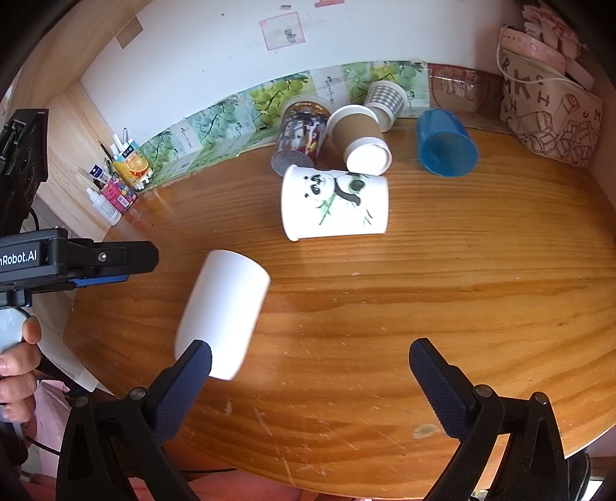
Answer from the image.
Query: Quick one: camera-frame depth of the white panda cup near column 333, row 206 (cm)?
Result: Approximately 18 cm.
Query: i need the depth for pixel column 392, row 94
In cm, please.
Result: Maybe 28 cm.
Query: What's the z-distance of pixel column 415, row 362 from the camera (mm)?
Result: Depth: 100 mm.
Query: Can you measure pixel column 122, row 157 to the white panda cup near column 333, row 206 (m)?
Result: Close to 0.59 m.
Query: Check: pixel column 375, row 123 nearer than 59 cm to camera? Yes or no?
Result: Yes.
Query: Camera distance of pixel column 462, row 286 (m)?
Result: About 0.17 m.
